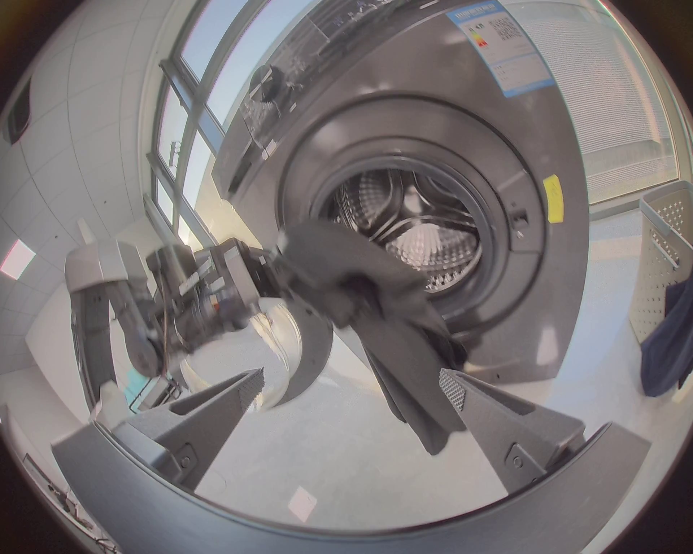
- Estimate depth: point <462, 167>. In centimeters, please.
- Approximately 17.6 cm.
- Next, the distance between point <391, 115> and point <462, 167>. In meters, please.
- Around 0.102 m.
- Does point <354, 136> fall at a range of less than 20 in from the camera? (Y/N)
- Y
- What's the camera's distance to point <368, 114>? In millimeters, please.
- I'd say 181 mm.
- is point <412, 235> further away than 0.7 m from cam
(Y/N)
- N
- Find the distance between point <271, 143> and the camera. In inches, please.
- Somewhere near 9.7 in.
